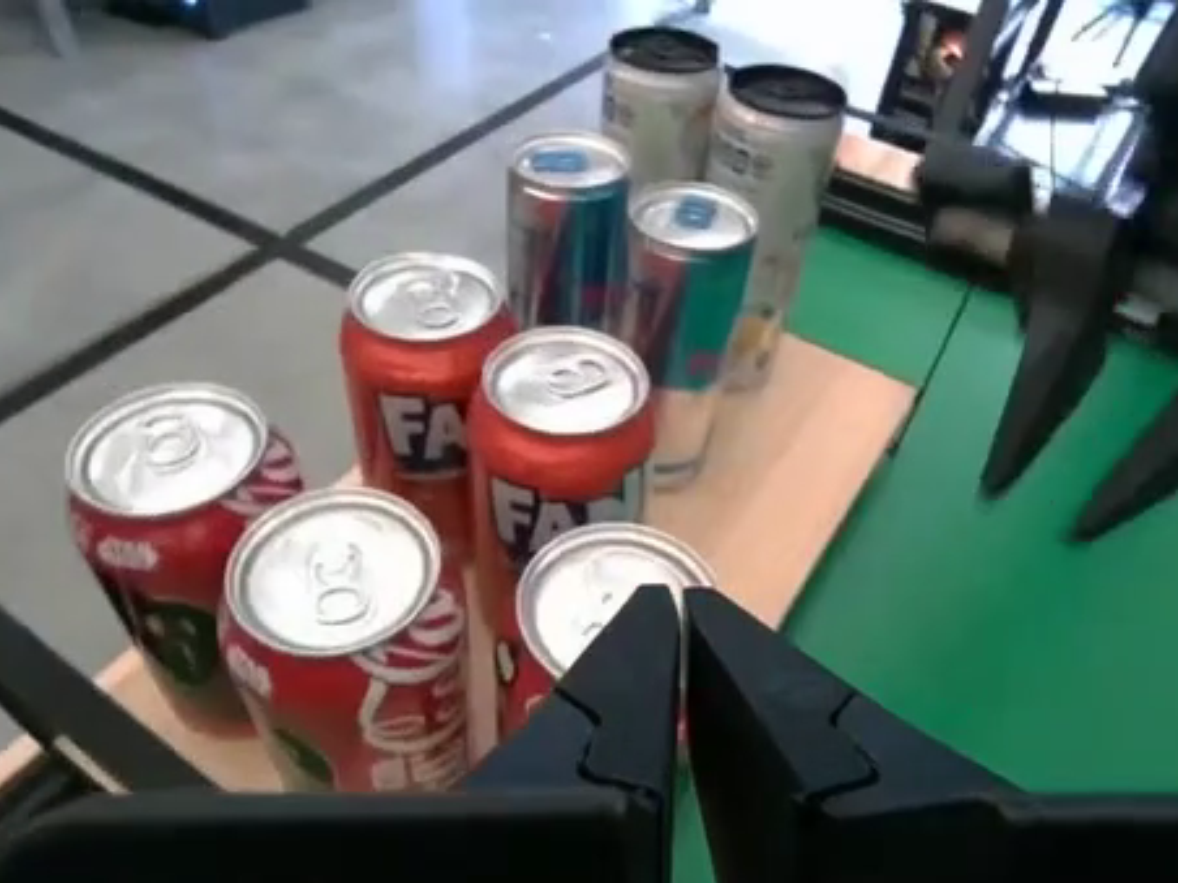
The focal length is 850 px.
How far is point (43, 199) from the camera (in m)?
1.975
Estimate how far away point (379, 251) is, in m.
1.924
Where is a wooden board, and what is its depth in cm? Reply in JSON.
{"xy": [809, 431], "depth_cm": 45.5}
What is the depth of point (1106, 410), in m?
0.569
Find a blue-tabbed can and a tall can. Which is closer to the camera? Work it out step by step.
Blue-tabbed can: pixel (691, 225), depth ≈ 33.3 cm
Tall can: pixel (178, 457), depth ≈ 23.5 cm
Comparison: 23.5 < 33.3
Closer to the camera: tall can
